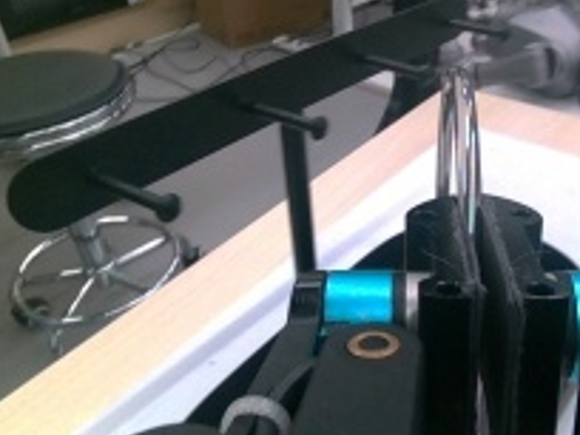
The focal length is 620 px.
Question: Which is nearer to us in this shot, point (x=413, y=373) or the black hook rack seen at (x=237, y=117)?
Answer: Point (x=413, y=373).

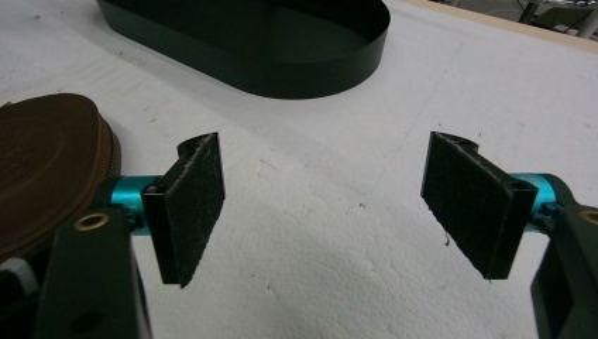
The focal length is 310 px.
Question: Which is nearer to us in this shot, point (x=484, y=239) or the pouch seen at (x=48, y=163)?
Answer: Point (x=484, y=239).

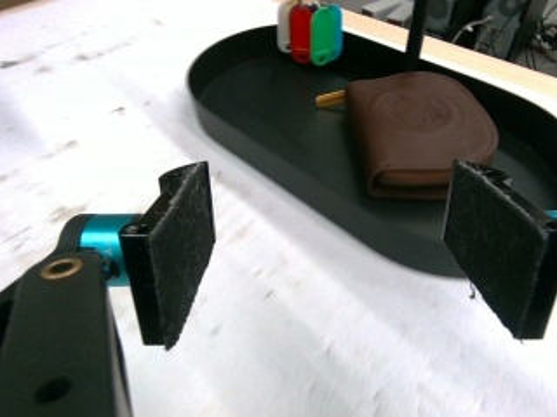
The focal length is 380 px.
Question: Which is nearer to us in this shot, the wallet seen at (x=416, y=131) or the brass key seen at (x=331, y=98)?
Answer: The wallet.

